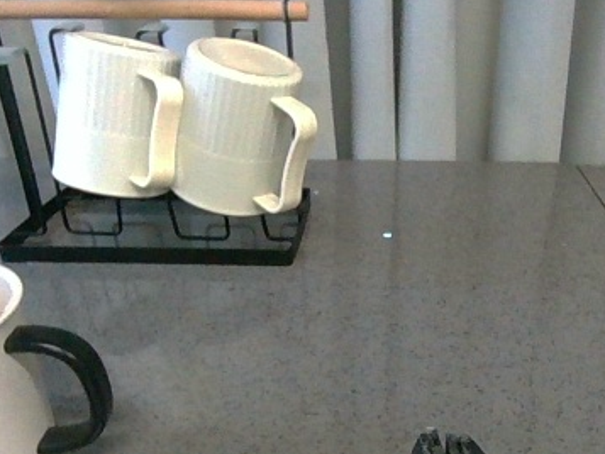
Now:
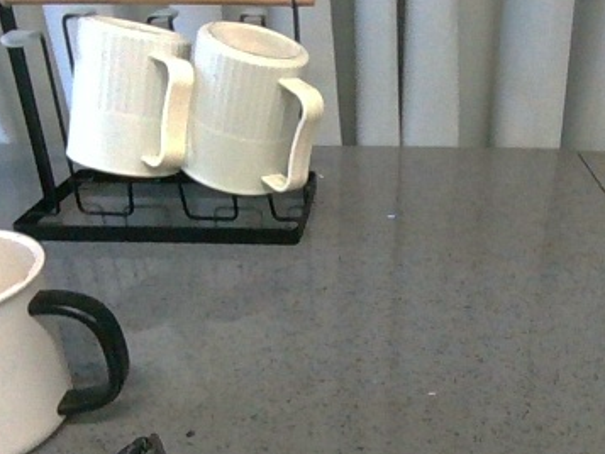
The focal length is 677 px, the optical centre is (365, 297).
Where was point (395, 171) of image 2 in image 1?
[392, 187]
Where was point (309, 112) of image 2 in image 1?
[302, 131]
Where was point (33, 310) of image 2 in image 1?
[9, 348]
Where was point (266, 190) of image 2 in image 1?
[259, 211]
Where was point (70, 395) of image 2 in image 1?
[50, 434]
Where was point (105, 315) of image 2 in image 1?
[87, 352]
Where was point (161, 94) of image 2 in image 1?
[150, 113]
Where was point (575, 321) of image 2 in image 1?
[578, 347]
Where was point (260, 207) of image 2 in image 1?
[252, 226]
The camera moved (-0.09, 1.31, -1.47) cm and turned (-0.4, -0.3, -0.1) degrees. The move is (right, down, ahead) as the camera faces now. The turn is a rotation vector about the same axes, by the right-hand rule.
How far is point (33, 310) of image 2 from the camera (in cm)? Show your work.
Match in image 1: (9, 348)
Lens distortion: small
Corrected for the turn = (9, 348) rotated by (0.4, 0.3, 0.1) degrees = (14, 343)
Shift in y = 343 - 310 = 33 px
Pixels from centre = 343 - 297 = 46 px
Depth = (focal length * move down - pixels from centre * move ahead) / shift = (677 * 1.31 - 46 * (-1.47)) / 33 = (886.87 - (-67.62)) / 33 = 954.49 / 33 = 28.9 cm
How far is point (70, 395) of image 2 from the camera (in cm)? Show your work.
Match in image 1: (50, 434)
Lens distortion: small
Corrected for the turn = (50, 434) rotated by (0.4, 0.3, 0.1) degrees = (54, 428)
Shift in y = 428 - 395 = 33 px
Pixels from centre = 428 - 297 = 131 px
Depth = (focal length * move down - pixels from centre * move ahead) / shift = (677 * 1.31 - 131 * (-1.47)) / 33 = (886.87 - (-192.57)) / 33 = 1079.44 / 33 = 32.7 cm
